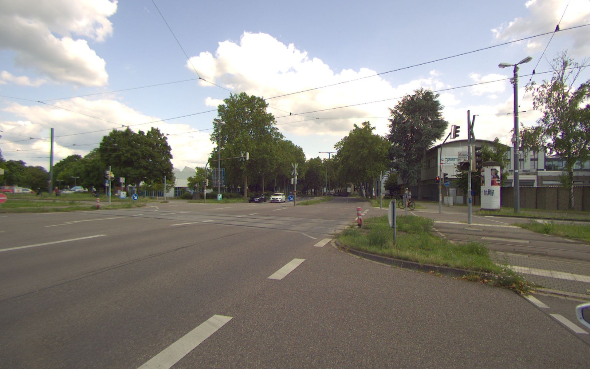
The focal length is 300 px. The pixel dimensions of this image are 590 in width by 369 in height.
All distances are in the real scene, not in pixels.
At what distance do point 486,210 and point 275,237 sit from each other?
65.0 ft

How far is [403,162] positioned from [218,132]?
3105cm

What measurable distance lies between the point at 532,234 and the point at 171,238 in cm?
1163

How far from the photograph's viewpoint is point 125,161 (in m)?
53.6

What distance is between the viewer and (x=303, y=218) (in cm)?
1543

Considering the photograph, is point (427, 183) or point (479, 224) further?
point (427, 183)

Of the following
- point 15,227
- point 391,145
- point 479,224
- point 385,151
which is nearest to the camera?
point 15,227

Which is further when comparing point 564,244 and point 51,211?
point 51,211

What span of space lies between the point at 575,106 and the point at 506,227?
24.1m

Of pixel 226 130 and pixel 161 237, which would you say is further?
pixel 226 130

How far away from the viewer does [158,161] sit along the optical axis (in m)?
56.9

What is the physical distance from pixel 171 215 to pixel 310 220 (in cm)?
767

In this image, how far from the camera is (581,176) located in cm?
4762

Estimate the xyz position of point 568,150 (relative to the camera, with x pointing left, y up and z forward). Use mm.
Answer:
(-23877, 3036, 26608)

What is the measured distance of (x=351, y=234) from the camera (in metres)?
8.57

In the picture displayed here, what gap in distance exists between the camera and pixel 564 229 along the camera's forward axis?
434 inches

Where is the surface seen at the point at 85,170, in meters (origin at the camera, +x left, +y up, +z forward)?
(51.69, 3.84, 73.75)

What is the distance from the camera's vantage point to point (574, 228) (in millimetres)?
11276

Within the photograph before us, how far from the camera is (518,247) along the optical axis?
25.6 ft

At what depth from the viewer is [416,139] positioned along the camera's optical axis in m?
51.9

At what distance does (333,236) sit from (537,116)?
2996 cm

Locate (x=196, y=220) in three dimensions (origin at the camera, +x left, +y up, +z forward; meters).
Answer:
(4.66, -1.47, 13.93)

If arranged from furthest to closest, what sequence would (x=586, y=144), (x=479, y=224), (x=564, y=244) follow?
(x=586, y=144)
(x=479, y=224)
(x=564, y=244)
